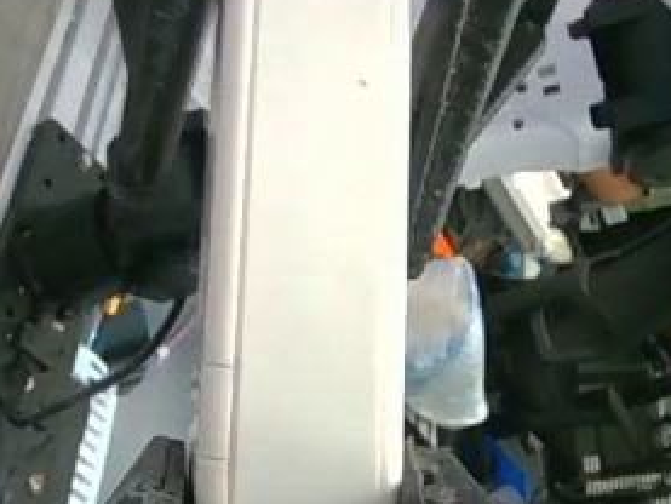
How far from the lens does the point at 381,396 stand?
0.127 metres

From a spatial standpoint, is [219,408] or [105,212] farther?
[105,212]

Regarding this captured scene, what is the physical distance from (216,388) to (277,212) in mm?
24

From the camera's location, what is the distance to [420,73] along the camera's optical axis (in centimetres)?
14.7

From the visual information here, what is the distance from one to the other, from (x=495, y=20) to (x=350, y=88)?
23 mm

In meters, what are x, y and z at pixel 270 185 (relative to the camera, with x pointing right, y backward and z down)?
(-0.008, -0.132, -0.008)

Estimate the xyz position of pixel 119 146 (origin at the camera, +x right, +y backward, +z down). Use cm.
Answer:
(-2.9, -14.1, -1.4)

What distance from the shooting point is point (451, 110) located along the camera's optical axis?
145 millimetres

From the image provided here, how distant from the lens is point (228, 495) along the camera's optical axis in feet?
0.395

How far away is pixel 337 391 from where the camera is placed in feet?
0.414

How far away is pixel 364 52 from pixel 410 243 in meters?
0.027

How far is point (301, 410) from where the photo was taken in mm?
124

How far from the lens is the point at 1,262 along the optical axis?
0.591 m

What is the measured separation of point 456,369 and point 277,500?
861mm

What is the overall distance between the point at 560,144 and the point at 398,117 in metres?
0.384

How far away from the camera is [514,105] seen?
0.505 metres

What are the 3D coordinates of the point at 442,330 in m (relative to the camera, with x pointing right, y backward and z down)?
(0.095, -0.939, 0.071)

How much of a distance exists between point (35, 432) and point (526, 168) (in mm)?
304

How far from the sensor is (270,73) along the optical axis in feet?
0.444
